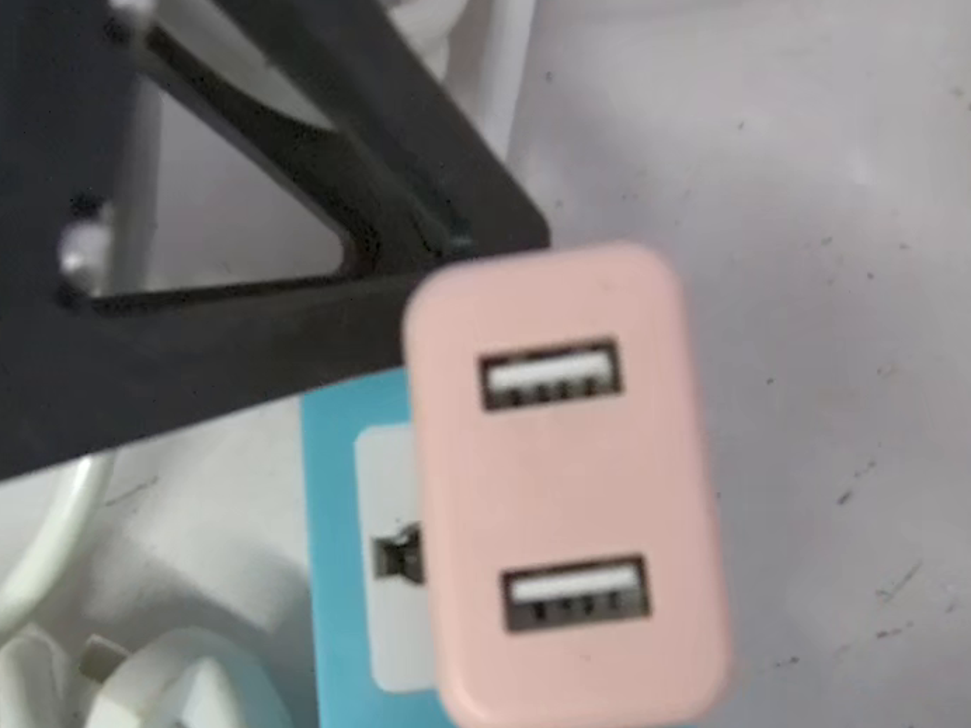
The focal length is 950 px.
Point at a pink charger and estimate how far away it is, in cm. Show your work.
Position in the image: (550, 354)
Endpoints: (421, 512), (709, 477)
Span in the image = √((709 - 421)² + (512 - 477)²) = 290 px
Real span ≈ 2.7 cm
Distance from the camera = focal length × real span / span in the image = 950 × 2.7 / 290 = 8.8 cm
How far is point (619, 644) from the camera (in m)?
0.085
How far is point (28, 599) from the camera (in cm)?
15.9
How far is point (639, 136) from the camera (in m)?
0.165
